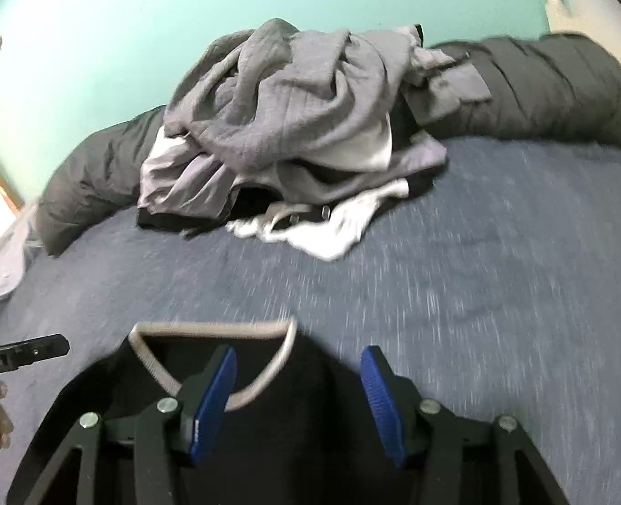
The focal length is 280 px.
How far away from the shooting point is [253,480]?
140 mm

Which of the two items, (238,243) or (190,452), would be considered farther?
(238,243)

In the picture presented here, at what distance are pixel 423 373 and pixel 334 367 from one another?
7.0 cm

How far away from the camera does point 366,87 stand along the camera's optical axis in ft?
0.905

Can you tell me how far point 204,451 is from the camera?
6.4 centimetres

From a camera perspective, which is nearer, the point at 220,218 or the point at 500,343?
the point at 500,343

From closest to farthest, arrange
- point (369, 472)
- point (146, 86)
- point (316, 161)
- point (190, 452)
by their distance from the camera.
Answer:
1. point (190, 452)
2. point (369, 472)
3. point (316, 161)
4. point (146, 86)

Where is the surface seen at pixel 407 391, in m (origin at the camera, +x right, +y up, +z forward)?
(0.034, -0.047, 0.083)

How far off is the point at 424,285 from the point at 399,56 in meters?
0.302

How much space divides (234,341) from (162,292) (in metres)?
0.160

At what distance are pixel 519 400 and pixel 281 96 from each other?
0.357 meters

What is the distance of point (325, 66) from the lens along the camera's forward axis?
0.268 meters

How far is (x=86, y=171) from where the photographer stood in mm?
521

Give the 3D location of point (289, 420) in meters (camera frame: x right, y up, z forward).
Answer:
(-0.014, -0.114, 0.165)

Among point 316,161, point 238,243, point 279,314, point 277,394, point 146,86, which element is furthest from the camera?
point 146,86

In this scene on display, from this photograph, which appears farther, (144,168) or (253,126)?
(144,168)

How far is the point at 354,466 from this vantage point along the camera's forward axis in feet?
0.444

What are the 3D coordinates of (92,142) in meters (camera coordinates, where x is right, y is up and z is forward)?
(-0.583, 0.320, 0.546)

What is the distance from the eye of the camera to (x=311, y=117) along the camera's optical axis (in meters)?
0.263

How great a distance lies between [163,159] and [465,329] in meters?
0.404

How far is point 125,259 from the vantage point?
1.319 feet

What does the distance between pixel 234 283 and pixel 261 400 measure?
0.152m

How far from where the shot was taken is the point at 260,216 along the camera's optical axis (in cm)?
36.2
